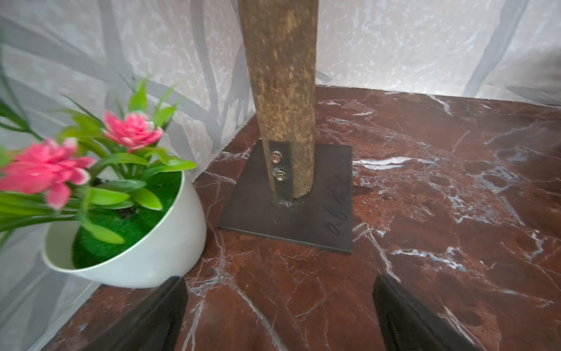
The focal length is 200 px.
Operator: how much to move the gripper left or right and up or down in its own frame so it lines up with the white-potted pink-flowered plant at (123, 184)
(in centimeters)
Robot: Left 8.6 cm / up 3.4 cm.
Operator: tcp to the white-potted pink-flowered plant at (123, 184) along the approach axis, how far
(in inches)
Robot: 1.3 in.
